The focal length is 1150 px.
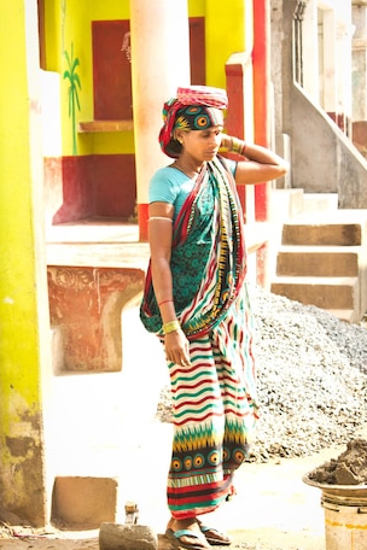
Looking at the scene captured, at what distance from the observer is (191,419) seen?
4.72 meters

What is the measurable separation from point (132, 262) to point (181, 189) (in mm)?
1881

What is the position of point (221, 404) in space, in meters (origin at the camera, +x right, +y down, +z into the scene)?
(0.16, 0.54, 4.77)

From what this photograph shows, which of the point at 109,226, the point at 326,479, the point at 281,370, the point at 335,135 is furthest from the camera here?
the point at 335,135

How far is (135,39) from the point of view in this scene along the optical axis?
7736 millimetres

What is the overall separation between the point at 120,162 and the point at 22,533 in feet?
20.4

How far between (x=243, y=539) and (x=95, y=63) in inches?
263

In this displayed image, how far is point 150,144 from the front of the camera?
301 inches

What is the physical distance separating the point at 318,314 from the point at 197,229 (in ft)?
15.4

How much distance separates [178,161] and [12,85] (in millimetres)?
779

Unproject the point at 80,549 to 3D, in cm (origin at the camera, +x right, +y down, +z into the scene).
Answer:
(-43, 116, 484)

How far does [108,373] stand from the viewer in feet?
20.9

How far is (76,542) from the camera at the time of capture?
4933 millimetres

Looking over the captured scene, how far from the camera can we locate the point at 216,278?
472cm

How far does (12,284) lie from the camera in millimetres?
4981

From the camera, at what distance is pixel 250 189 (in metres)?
10.2

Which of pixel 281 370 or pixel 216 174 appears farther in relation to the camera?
pixel 281 370

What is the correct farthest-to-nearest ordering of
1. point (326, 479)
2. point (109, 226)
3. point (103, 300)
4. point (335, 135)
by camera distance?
1. point (335, 135)
2. point (109, 226)
3. point (103, 300)
4. point (326, 479)

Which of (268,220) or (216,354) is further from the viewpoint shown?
(268,220)

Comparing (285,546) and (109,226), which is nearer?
(285,546)

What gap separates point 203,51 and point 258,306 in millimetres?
3012

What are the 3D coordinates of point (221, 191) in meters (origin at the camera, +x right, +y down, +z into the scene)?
(0.16, -0.35, 4.75)

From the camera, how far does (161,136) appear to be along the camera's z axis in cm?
479
